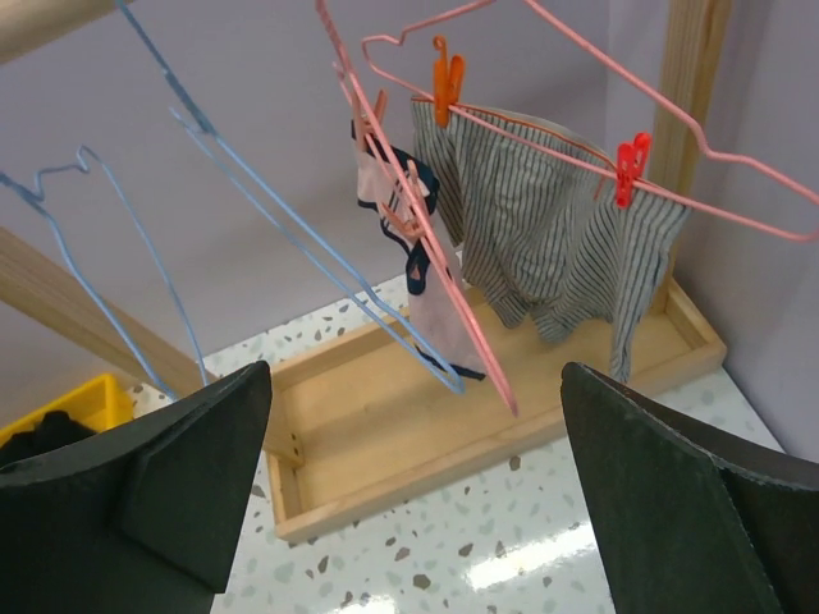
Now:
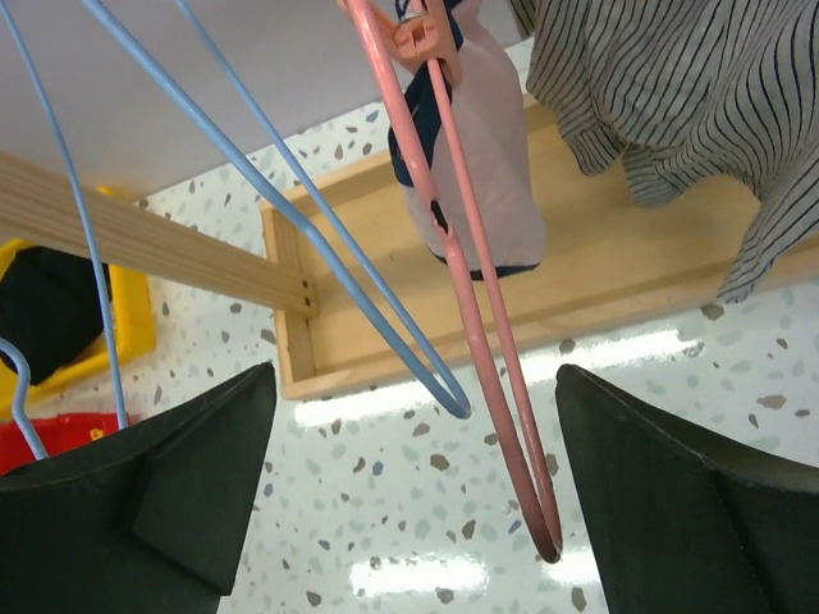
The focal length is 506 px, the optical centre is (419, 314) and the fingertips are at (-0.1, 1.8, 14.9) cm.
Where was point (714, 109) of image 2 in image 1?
[570, 268]
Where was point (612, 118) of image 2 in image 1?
[517, 282]
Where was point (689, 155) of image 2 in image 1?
[566, 300]
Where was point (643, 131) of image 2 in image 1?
[537, 288]
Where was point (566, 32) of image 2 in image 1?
[482, 237]
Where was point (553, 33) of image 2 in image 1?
[475, 238]
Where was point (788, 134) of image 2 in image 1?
[614, 281]
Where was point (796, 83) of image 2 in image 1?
[602, 249]
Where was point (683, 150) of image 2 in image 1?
[563, 297]
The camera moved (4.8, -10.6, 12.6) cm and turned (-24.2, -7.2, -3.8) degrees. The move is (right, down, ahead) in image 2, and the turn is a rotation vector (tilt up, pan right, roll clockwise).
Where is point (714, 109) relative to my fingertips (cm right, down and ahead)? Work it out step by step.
In image 1: (570, 268)
Lens distortion: small
Without the rotation = (570, 268) rotated by (24.2, 7.2, 3.8) degrees = (682, 35)
Shift in y = 35 - 109 = -74 px
Pixels from centre = 35 - 314 = -279 px
Depth = (focal length * move down - pixels from centre * move ahead) / shift = (506 * (-10.6) - (-279) * 12.6) / (-74) = (-5363.6 - (-3515.4)) / (-74) = -1848.2 / (-74) = 25.0 cm
Right of the camera ~ 14.9 cm
Down from the camera ~ -10.3 cm
From the fingertips = (right, down, depth) - fingertips = (14.9, -10.3, 25.0) - (-0.1, 1.8, 14.9) = (15.0, -12.1, 10.1) cm
Between the fingers? no
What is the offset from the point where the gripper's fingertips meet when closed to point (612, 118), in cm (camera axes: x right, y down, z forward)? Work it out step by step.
In image 1: (517, 282)
Lens distortion: small
Without the rotation = (517, 282) rotated by (24.2, 7.2, 3.8) degrees = (613, 52)
Shift in y = 52 - 118 = -66 px
Pixels from centre = 52 - 314 = -262 px
Depth = (focal length * move down - pixels from centre * move ahead) / shift = (506 * (-10.6) - (-262) * 12.6) / (-66) = (-5363.6 - (-3301.2)) / (-66) = -2062.4 / (-66) = 31.2 cm
Right of the camera ~ 12.0 cm
Down from the camera ~ -12.3 cm
From the fingertips = (right, down, depth) - fingertips = (12.0, -12.3, 31.2) - (-0.1, 1.8, 14.9) = (12.1, -14.1, 16.3) cm
Between the fingers? no
